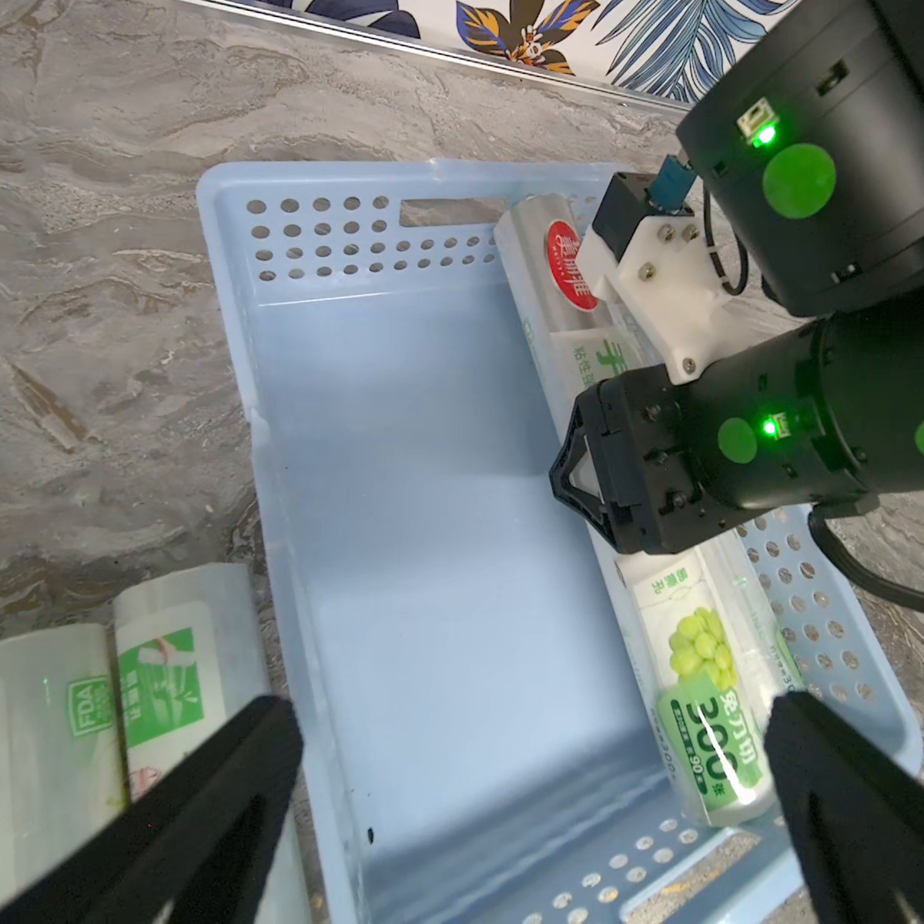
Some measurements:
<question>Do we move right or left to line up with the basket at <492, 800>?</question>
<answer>left</answer>
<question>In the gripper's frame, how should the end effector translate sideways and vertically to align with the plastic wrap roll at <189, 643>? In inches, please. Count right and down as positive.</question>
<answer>-5.0, 2.4</answer>
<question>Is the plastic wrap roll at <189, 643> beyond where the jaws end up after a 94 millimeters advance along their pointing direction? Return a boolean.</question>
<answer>False</answer>
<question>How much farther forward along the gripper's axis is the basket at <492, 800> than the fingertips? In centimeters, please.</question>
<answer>8.4</answer>
